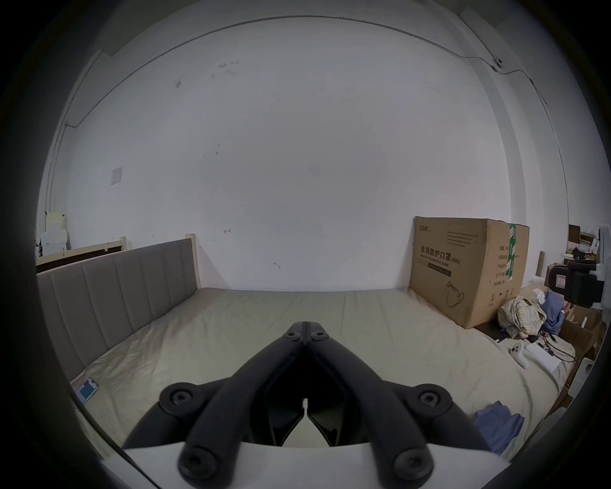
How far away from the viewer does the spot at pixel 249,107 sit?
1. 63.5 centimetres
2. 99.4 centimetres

2.

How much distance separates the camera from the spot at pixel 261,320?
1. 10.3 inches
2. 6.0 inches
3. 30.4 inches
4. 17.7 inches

3.

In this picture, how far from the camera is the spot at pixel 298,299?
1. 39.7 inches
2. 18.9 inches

1.

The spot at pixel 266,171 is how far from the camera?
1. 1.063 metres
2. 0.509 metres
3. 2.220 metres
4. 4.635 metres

1.

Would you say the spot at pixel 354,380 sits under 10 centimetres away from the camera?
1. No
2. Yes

2.

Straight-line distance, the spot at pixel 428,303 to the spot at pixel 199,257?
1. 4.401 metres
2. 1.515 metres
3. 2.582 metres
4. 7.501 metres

2.

